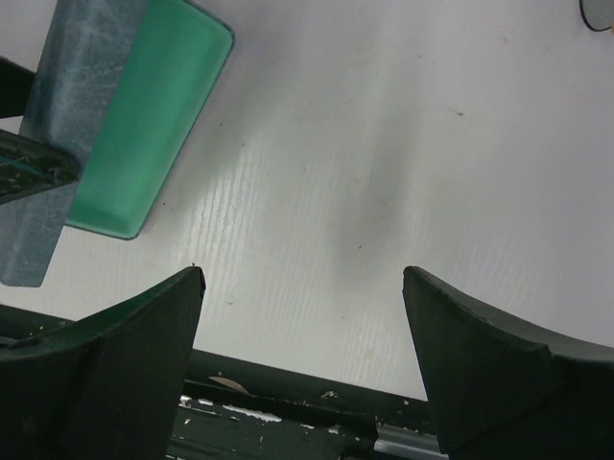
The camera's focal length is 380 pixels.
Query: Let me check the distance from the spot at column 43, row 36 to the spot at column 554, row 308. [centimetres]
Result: 40.3 centimetres
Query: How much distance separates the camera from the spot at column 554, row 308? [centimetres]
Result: 25.7 centimetres
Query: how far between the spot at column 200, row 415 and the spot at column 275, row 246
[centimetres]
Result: 15.4 centimetres
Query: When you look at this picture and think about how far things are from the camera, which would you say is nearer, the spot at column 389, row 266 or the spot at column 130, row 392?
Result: The spot at column 130, row 392
